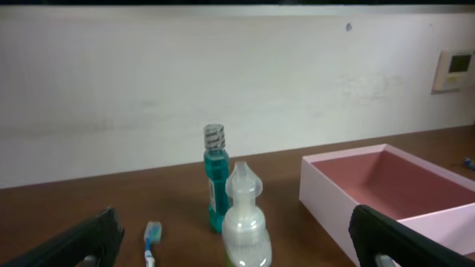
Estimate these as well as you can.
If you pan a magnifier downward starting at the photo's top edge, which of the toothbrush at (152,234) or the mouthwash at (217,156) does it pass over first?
the mouthwash
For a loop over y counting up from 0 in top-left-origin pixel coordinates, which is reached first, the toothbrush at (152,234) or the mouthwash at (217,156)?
the mouthwash
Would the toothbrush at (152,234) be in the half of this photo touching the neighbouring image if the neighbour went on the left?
yes
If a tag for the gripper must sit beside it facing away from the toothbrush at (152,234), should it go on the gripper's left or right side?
right
